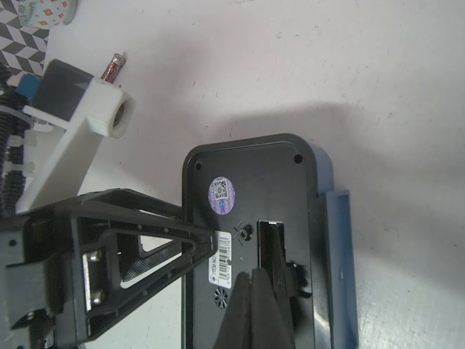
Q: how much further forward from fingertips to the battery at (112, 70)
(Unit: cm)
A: Close to 24.0 cm.
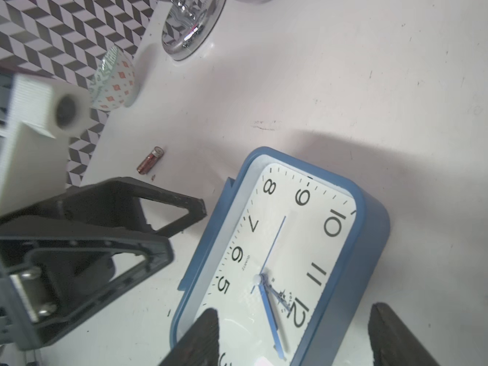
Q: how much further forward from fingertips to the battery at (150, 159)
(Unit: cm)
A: Close to 23.3 cm.
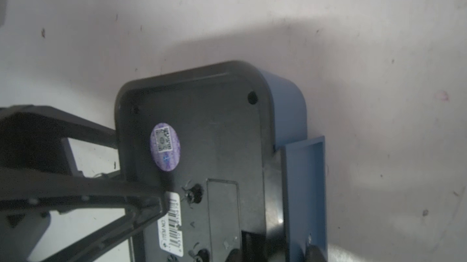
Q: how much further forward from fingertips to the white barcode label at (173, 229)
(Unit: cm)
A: Close to 1.9 cm.
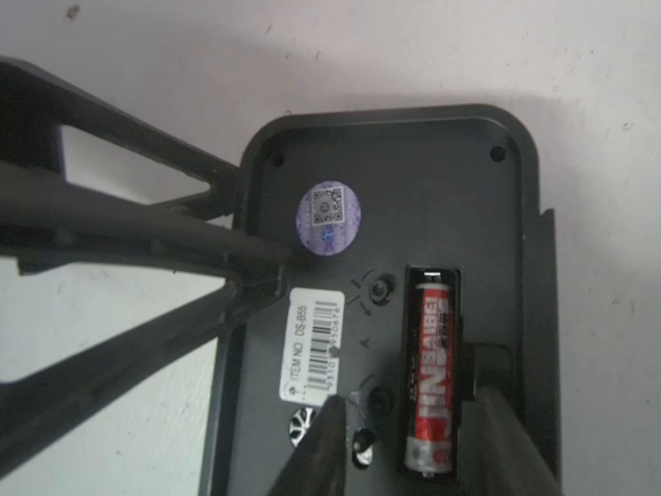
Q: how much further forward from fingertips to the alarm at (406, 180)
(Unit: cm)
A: Close to 5.0 cm.
